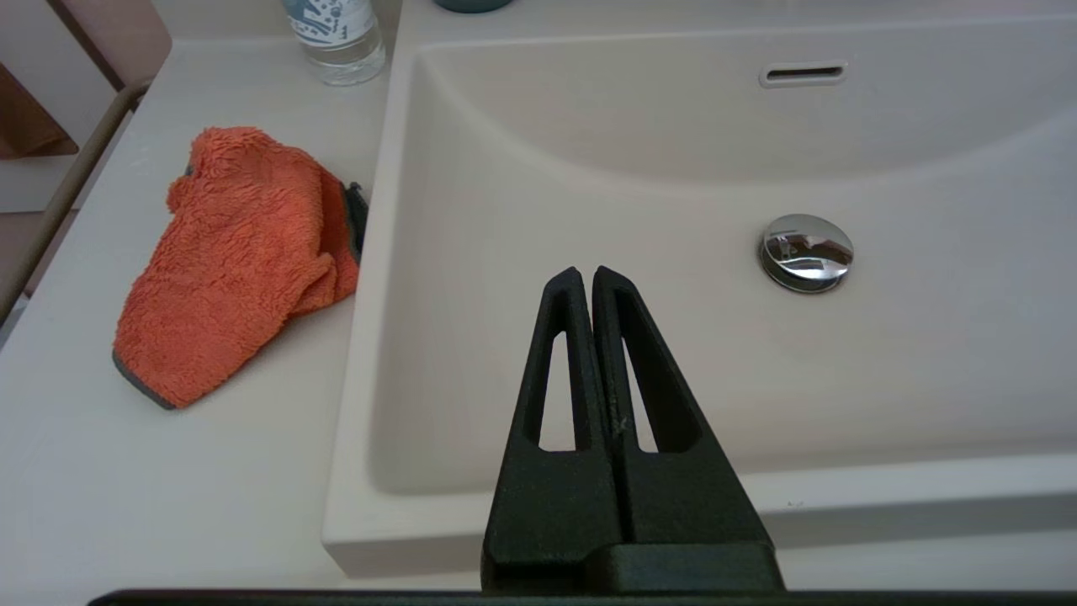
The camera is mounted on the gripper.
The chrome drain plug is approximately 3 in in width.
The distance from the camera to the basin is 18 in.
Relative to the camera, the orange-red towel sits at a depth of 12 in.
The direct distance between the chrome drain plug and the basin works out to 7 in.
